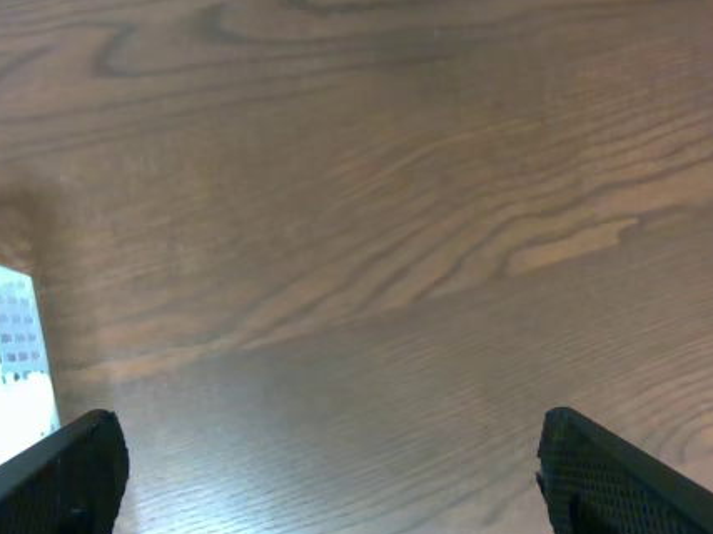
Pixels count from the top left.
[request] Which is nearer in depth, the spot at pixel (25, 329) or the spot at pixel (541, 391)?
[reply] The spot at pixel (25, 329), it seems.
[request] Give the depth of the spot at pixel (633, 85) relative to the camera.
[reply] I'd say 47.7 cm.
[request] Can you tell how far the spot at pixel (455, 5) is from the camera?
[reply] Estimated at 47.1 cm.
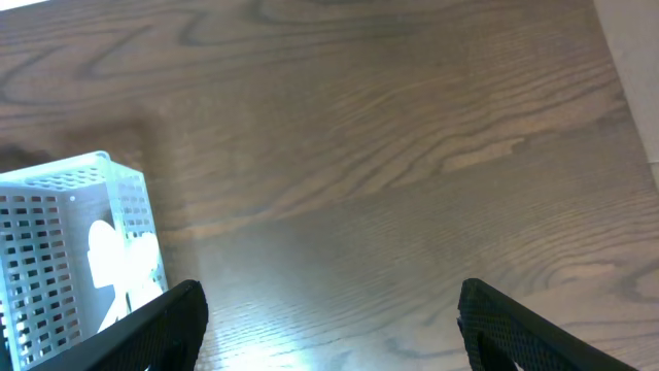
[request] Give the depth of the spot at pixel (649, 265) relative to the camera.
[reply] I'd say 43.0 cm.
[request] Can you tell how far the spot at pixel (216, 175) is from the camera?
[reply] Estimated at 42.3 cm.
